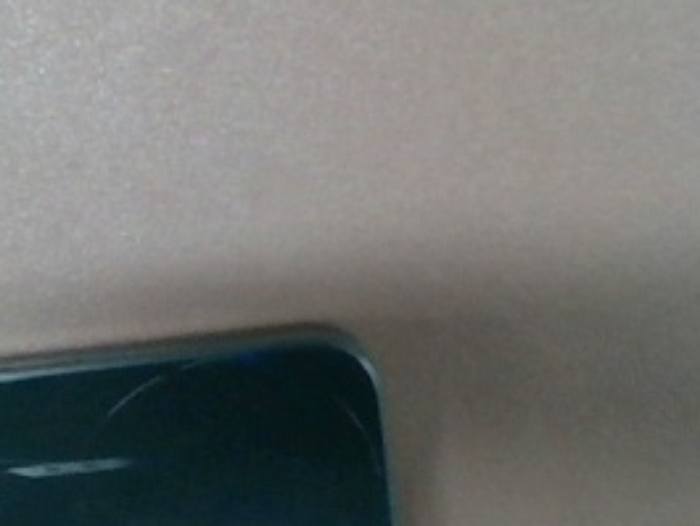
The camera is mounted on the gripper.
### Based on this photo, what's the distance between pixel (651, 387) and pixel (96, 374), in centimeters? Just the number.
8.0

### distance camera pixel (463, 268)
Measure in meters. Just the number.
0.152

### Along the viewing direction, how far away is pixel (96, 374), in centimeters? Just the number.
13.2

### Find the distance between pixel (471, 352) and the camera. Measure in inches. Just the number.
6.0

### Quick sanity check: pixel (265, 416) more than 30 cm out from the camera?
no

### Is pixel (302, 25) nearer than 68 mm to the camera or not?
no

